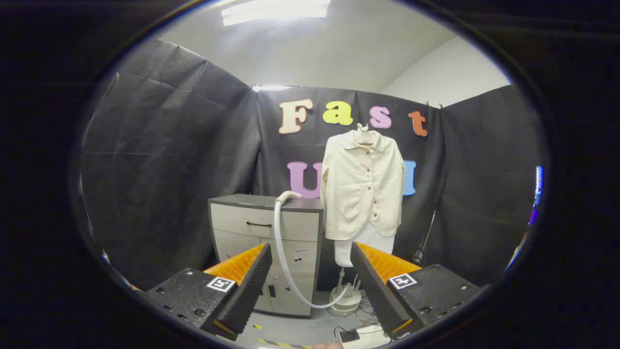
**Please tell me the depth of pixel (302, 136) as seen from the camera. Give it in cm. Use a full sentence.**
The camera sees pixel (302, 136) at a depth of 109.9cm.

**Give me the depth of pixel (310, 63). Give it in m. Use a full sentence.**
Pixel (310, 63) appears at a camera distance of 1.337m.

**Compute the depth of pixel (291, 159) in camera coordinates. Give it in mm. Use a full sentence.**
Pixel (291, 159) lies at roughly 1107mm from the camera.

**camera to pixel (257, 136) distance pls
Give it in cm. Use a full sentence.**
In this image, the depth of pixel (257, 136) is roughly 104.5cm.

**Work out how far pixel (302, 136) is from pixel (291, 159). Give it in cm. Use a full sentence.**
Measured in 3D, the distance from pixel (302, 136) to pixel (291, 159) is 20.6cm.

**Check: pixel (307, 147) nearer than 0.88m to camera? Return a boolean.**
False

